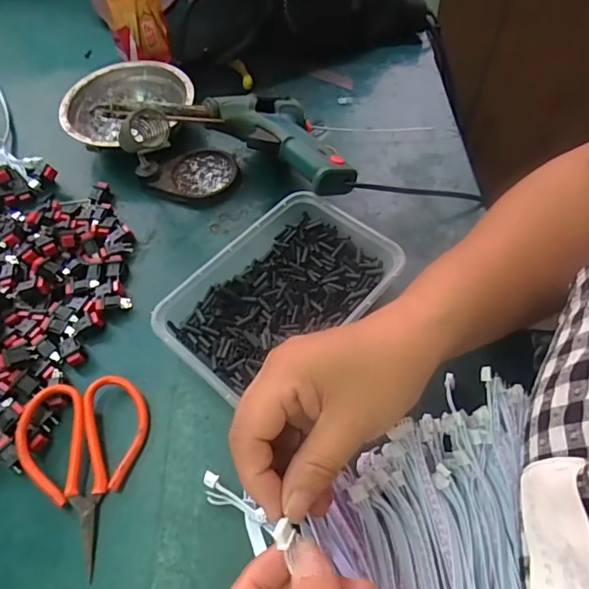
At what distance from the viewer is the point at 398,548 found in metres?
0.280

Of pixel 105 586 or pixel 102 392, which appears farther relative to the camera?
pixel 102 392

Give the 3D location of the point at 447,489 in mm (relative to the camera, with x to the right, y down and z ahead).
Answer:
(86, 110, 276)

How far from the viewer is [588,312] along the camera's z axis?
22.1 cm

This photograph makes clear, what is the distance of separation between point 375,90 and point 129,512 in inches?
17.61

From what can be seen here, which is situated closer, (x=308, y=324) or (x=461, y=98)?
(x=308, y=324)

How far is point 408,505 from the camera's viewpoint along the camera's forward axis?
28.0cm

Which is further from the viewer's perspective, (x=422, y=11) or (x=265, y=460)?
(x=422, y=11)

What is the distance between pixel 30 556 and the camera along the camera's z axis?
0.982ft

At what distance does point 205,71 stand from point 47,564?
17.92 inches

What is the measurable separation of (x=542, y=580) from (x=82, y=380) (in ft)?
0.998

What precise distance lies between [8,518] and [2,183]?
29.0 cm

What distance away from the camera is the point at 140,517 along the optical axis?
1.007 ft

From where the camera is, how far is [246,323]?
35.6cm

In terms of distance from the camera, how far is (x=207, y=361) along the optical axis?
0.330 metres

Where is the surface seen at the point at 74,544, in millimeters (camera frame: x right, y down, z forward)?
(-134, 152, 302)

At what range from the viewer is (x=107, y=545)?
29.9 centimetres

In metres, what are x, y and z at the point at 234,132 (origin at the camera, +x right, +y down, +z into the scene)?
(-0.054, -0.147, 0.430)

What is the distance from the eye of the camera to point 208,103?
418 mm

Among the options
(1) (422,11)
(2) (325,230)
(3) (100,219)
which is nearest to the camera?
(2) (325,230)

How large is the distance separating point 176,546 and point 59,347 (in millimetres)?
166

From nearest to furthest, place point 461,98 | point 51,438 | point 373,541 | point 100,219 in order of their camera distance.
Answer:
point 373,541 < point 51,438 < point 100,219 < point 461,98

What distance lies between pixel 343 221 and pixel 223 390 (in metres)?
0.160
